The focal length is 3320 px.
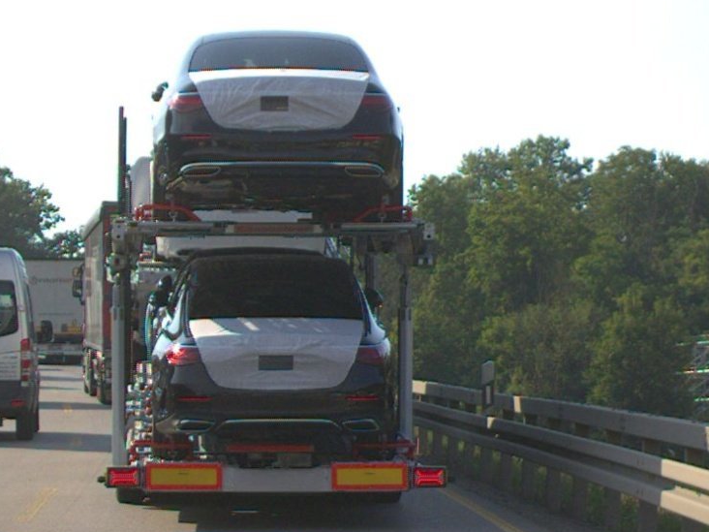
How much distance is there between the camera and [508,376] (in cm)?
3355

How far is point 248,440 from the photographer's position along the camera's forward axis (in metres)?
25.8

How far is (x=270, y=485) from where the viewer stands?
24.1 meters

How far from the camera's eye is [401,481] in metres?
24.2

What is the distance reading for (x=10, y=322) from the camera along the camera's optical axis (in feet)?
145

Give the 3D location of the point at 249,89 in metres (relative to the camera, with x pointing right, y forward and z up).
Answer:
(-0.76, 24.10, 1.27)

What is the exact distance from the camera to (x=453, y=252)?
2591cm

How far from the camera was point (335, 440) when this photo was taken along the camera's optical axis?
83.8ft

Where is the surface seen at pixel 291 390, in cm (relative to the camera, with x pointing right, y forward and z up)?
(-46, 2413, -90)

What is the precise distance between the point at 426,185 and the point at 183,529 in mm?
3191

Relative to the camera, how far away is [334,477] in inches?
953

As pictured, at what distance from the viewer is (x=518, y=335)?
110 ft

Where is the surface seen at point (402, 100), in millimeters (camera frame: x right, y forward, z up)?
(350, 24241, 1195)
